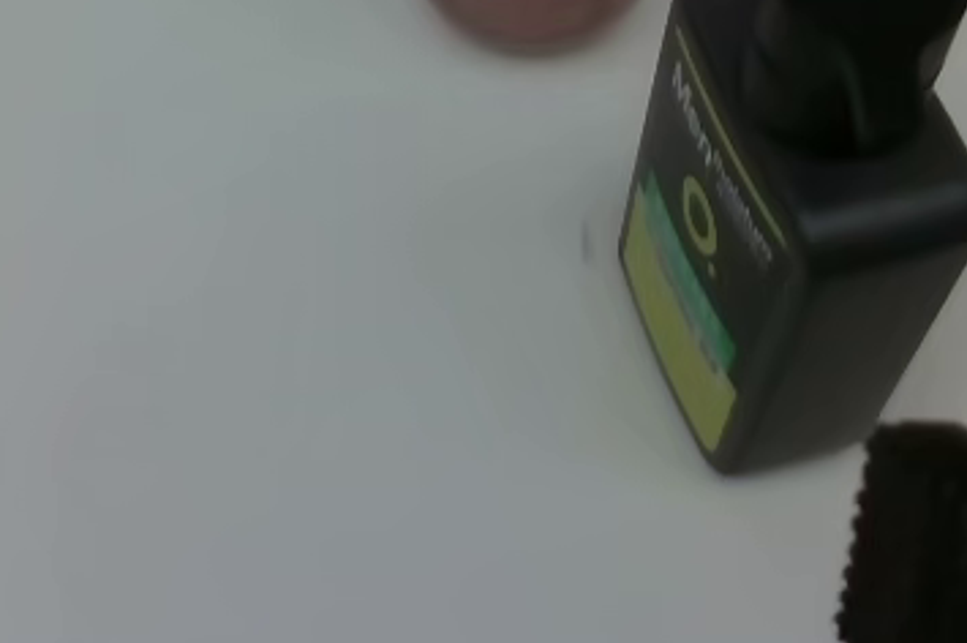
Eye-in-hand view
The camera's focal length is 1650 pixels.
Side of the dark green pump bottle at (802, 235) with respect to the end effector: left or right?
right
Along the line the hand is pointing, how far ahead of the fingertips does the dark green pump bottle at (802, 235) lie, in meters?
0.135
